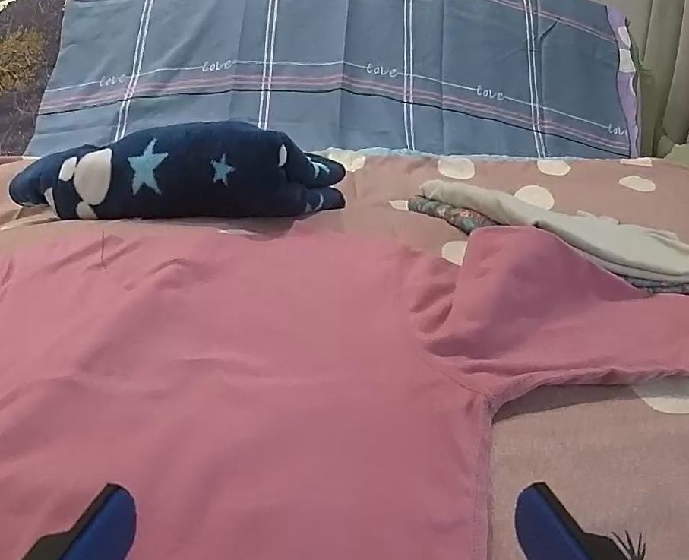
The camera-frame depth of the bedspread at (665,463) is 202 mm.
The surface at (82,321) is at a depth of 283 mm.
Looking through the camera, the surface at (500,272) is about 296 mm away.
